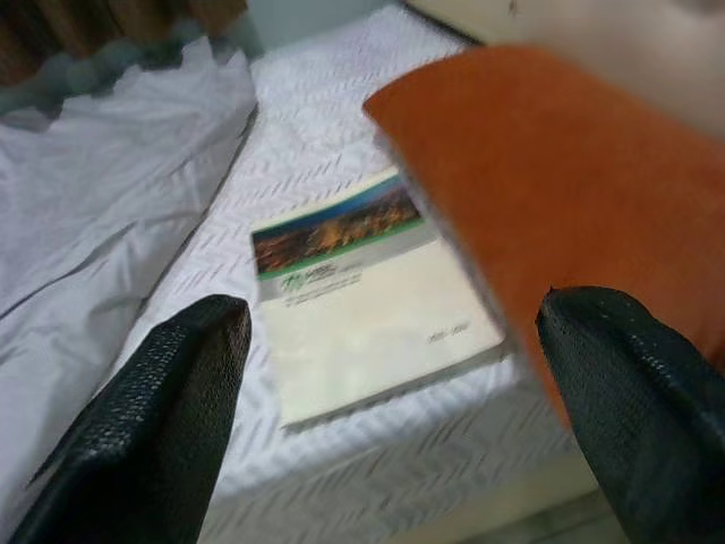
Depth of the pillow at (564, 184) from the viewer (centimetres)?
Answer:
34.9 cm or so.
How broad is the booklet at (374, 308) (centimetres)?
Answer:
That'd be about 19.9 cm.
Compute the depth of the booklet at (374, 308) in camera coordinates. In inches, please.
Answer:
The camera is 17.2 in from the booklet at (374, 308).
